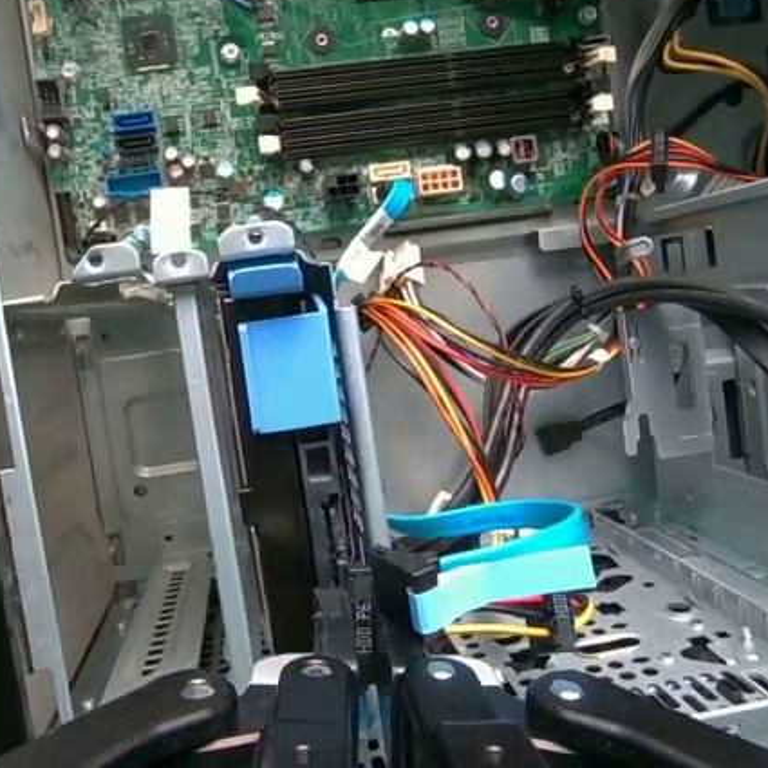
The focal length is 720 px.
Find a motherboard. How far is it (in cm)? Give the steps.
Location: (275, 58)
Edge pixels: (37, 76), (588, 76)
Size in the image = 588 - 37 = 551 px
Actual size ≈ 23.2 cm
Distance = focal length · actual size / size in the image = 720 · 23.2 / 551 = 30.3 cm
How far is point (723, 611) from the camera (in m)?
0.231
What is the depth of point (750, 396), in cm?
29.0
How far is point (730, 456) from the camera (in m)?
0.279
